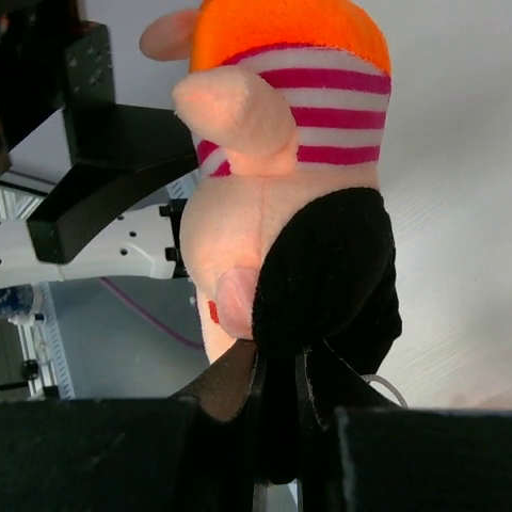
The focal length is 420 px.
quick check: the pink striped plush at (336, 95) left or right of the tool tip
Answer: right
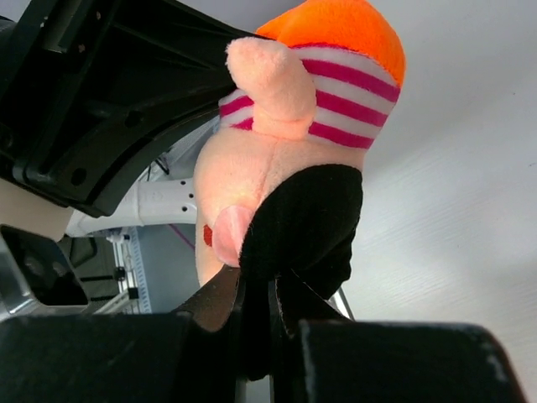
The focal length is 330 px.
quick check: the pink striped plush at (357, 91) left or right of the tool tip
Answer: right
